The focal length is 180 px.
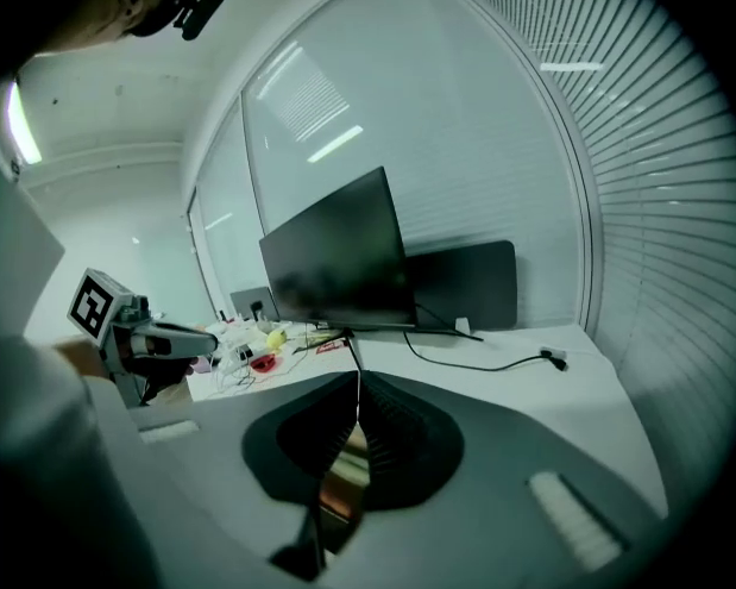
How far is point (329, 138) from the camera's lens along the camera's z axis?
19.30 inches

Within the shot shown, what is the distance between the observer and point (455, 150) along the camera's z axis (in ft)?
1.144

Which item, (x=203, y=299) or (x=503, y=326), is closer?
(x=503, y=326)

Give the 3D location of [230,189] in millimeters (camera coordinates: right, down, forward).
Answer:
(-904, -679, 894)

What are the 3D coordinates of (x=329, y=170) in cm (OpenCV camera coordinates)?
(-13.1, -42.7, 53.7)

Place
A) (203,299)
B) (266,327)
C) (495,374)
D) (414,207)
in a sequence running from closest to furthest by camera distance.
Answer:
(495,374)
(414,207)
(266,327)
(203,299)

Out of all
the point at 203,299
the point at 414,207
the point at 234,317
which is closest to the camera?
the point at 414,207

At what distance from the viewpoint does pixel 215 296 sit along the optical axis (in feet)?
6.017

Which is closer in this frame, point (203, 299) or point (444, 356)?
point (444, 356)

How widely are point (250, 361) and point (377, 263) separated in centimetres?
56.9

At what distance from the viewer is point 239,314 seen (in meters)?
1.347

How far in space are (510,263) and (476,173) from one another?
0.233m

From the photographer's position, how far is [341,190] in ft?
1.215

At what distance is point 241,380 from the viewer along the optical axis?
0.490 m

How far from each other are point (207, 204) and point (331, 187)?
1508 millimetres

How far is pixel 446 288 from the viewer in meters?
0.445

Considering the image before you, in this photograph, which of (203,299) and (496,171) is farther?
(203,299)

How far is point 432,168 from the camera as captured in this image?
39.5cm

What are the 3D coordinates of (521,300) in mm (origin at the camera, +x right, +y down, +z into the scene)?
(404, 19, 392)

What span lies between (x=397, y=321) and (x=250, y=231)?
992 millimetres

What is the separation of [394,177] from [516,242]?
1.204ft

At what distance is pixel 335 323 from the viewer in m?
0.508

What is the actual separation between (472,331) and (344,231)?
0.430m
